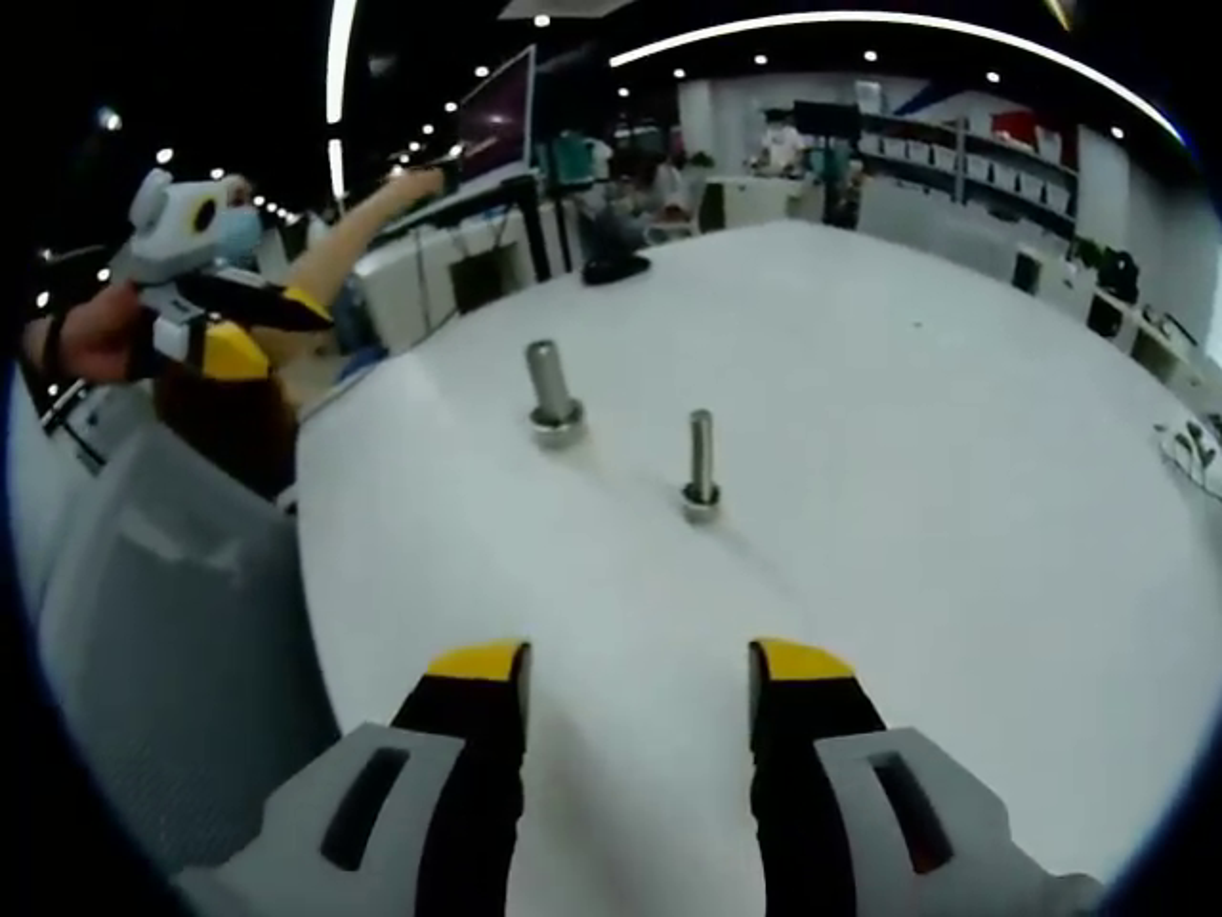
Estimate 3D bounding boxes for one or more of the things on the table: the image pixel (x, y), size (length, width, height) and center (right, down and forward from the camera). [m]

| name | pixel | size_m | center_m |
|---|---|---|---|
| silver metal bolt | [701, 495] | [0.017, 0.010, 0.060] | [0.041, 0.008, 0.181] |

